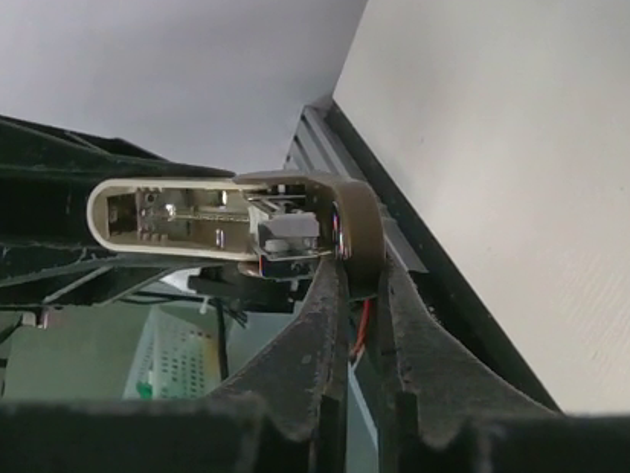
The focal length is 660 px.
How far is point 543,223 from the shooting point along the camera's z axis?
39.7 centimetres

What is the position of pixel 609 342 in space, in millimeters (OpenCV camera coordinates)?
(156, 56, 337)

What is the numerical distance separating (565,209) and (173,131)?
1.815 ft

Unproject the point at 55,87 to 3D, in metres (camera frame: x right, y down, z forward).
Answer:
(-0.291, -0.169, 0.758)

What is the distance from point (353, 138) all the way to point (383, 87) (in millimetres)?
72

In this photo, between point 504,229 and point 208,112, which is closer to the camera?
point 504,229

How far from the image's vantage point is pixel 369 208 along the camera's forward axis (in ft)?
0.459

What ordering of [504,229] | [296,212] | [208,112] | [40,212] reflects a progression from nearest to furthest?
[296,212] → [40,212] → [504,229] → [208,112]

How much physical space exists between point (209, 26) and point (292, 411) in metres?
0.739

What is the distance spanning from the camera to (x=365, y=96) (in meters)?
0.680

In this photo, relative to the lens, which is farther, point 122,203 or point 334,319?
point 122,203

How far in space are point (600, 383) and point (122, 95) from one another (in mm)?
626

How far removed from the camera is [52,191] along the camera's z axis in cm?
25.6

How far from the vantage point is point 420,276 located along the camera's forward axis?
519mm

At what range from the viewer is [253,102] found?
0.816 meters

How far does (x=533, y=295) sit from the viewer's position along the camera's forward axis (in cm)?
39.7

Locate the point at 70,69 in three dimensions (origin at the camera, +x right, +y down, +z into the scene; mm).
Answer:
(-271, -188, 749)

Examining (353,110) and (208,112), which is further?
(208,112)

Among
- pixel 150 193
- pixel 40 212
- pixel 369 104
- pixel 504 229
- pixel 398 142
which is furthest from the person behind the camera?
pixel 369 104

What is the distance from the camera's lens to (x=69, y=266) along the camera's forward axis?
0.724 ft

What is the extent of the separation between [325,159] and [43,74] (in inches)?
12.88

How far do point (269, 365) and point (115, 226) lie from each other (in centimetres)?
13.7

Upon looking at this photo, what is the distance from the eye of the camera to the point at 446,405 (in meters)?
0.073
